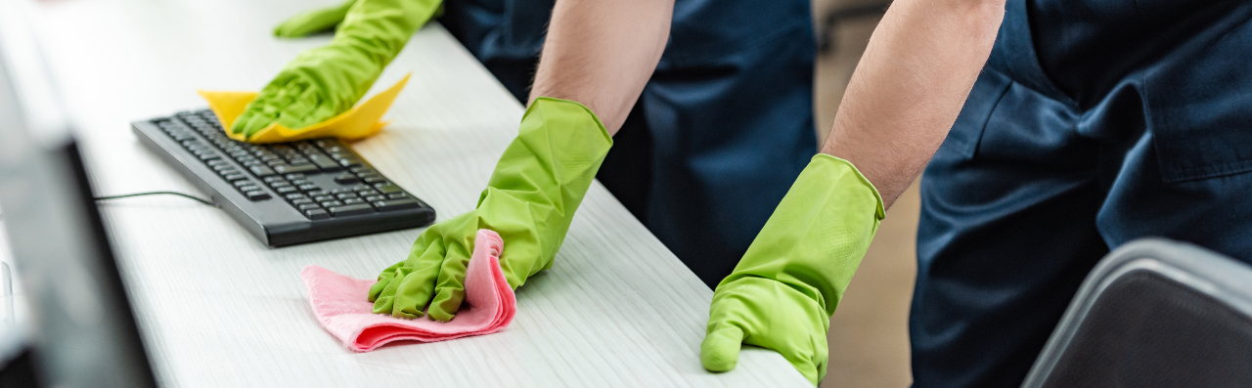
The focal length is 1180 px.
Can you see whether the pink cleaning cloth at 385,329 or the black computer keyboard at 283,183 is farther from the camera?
black computer keyboard
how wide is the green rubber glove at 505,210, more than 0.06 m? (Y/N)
Y
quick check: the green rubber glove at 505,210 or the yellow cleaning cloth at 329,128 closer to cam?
green rubber glove
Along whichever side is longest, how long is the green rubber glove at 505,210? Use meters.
0.29
